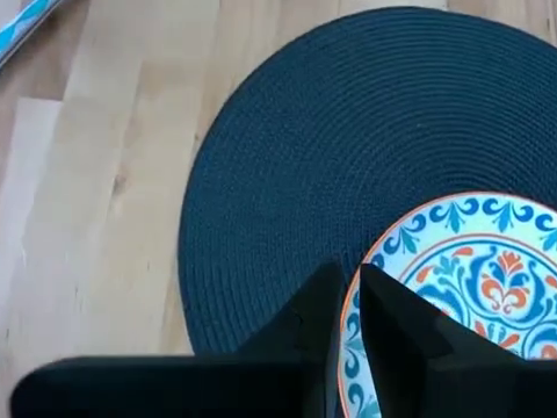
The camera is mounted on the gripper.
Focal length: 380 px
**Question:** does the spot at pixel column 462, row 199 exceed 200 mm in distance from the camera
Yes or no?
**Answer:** yes

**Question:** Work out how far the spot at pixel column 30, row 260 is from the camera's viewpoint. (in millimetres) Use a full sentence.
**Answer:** The estimated depth of the spot at pixel column 30, row 260 from the camera is 242 mm.

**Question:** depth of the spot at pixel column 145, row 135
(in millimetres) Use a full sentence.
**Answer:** The camera sees the spot at pixel column 145, row 135 at a depth of 265 mm.

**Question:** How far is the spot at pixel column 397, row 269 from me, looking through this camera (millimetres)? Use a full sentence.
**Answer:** Looking through the camera, the spot at pixel column 397, row 269 is about 236 mm away.

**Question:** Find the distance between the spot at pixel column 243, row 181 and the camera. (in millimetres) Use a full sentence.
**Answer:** The spot at pixel column 243, row 181 is at a depth of 256 mm.

